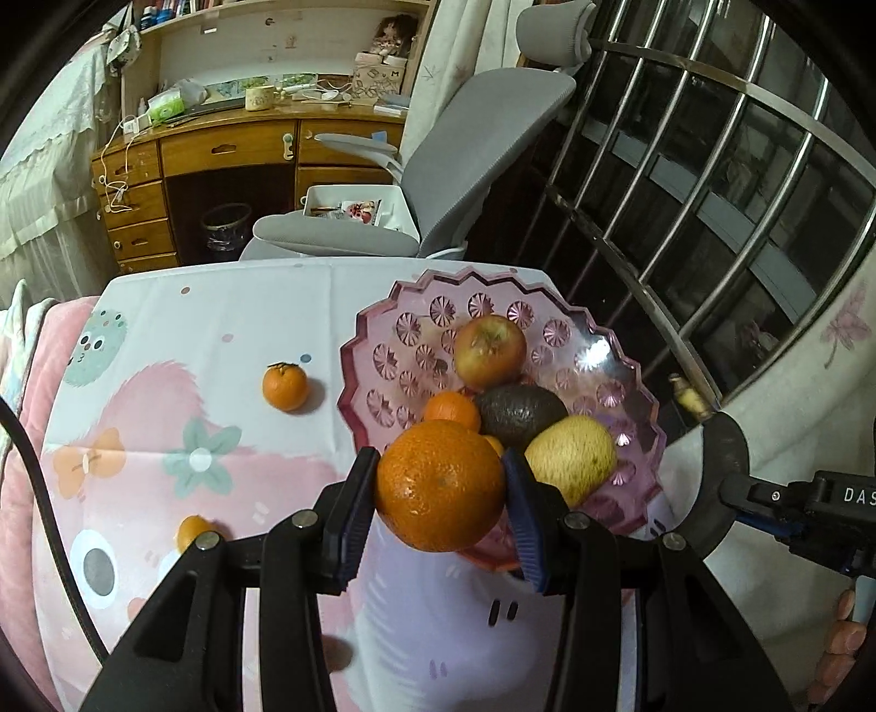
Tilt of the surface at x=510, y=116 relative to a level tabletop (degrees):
69°
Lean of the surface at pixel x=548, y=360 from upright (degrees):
55°
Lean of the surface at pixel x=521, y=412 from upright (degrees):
64°
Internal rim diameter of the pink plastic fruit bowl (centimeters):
25.8 centimetres
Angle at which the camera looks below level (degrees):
48°
